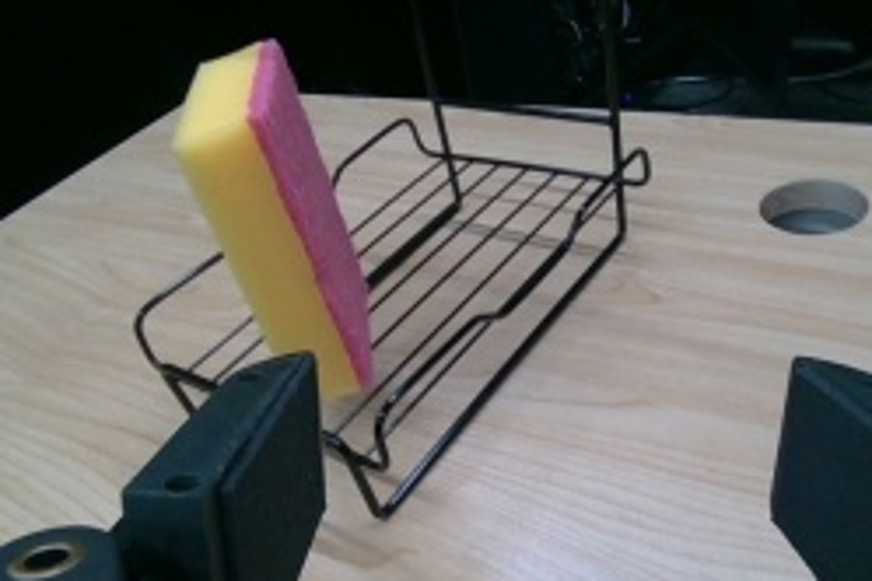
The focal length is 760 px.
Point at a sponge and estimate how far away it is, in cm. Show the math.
Position in the image: (274, 225)
Edge pixels: (213, 59), (339, 397)
Size in the image = √((339 − 213)² + (397 − 59)²) = 361 px
Real size ≈ 12.2 cm
Distance from the camera = focal length × real size ÷ size in the image = 760 × 12.2 ÷ 361 = 25.7 cm
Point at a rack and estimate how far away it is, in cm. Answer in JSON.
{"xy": [502, 225], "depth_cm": 41.4}
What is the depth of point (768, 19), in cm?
144.2
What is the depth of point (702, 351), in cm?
31.4
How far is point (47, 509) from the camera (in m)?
0.33
